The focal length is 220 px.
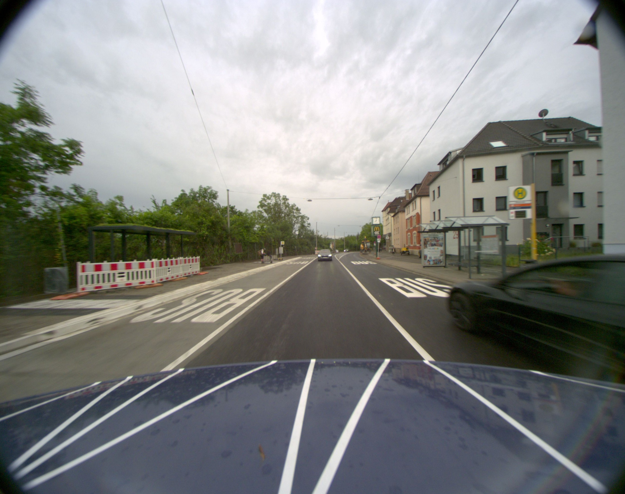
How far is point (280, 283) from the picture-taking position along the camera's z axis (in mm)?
10529

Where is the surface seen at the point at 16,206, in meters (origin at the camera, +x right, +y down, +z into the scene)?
(-11.42, -1.63, 8.45)

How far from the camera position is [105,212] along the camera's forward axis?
10552 millimetres

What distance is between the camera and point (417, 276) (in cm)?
1152

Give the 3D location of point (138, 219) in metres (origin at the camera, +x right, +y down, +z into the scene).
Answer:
(-11.57, -2.00, 14.52)

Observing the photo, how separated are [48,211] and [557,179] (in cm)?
3394

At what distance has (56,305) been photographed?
6498 millimetres

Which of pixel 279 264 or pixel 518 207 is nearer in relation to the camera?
pixel 518 207

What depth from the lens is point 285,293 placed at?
8275 millimetres

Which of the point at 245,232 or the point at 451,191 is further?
the point at 245,232

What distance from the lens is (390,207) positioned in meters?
71.6

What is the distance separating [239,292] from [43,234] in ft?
25.0

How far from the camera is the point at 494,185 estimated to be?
67.1 ft

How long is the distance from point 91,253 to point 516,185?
30212 mm

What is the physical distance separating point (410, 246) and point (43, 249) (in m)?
44.5

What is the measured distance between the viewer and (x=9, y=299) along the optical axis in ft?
22.6

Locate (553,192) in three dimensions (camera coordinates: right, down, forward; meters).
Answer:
(21.06, -4.98, 19.25)

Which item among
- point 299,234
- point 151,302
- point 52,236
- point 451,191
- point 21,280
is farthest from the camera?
point 299,234

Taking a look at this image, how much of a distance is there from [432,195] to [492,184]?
30.0ft

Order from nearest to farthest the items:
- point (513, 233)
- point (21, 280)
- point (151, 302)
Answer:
point (151, 302) → point (21, 280) → point (513, 233)

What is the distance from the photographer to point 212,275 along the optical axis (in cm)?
1322

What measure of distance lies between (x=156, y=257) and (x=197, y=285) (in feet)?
22.1
